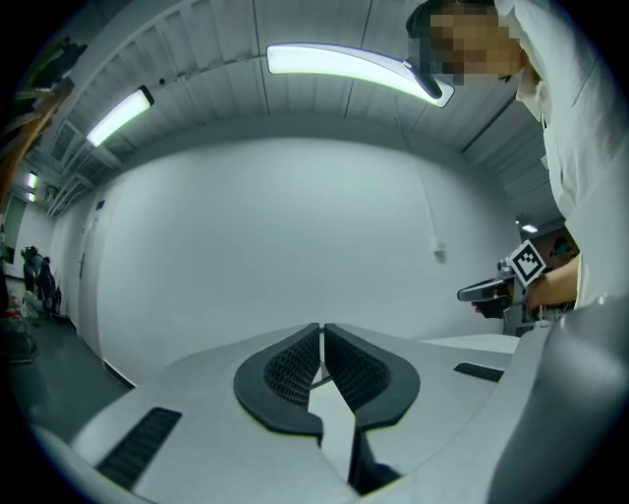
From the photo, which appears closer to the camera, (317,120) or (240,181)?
(240,181)

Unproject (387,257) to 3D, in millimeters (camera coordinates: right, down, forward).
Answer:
(408, 38, 817)

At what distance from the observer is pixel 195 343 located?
0.621 metres

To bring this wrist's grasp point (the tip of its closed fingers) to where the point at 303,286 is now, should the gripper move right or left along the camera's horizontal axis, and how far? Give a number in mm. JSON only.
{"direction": "left", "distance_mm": 82}

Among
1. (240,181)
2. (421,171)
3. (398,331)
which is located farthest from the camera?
(421,171)

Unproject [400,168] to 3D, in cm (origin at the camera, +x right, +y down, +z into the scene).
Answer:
(64.6, -64.1, 98.6)

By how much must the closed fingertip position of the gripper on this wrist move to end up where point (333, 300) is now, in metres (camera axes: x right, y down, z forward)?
(0.075, 0.204, 0.631)

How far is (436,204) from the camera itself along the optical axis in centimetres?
93.8

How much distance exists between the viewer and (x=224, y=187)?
0.853 m

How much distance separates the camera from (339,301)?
74.2 cm

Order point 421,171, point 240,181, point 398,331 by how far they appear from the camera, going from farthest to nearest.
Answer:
point 421,171 → point 240,181 → point 398,331

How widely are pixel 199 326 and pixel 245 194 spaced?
83.0 centimetres

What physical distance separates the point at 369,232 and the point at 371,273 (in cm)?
23.6

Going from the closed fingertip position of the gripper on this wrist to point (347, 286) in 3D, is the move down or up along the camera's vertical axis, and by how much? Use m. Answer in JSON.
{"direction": "down", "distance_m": 0.137}

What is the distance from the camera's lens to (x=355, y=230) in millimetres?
840

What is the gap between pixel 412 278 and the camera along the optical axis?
2.615 feet

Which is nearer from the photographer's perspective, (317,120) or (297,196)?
(297,196)

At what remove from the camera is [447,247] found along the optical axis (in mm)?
861

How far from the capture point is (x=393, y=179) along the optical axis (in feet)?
3.130

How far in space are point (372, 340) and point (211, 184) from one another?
47.48 inches

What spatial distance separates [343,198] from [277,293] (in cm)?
67.5

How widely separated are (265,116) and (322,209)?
1.147 meters

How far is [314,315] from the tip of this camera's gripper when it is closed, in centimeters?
66.6

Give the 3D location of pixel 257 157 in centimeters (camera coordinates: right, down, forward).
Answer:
(-43.0, -67.8, 92.6)

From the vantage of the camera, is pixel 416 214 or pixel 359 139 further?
pixel 359 139

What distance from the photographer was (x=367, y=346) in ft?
0.231

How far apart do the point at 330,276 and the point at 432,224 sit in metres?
0.822
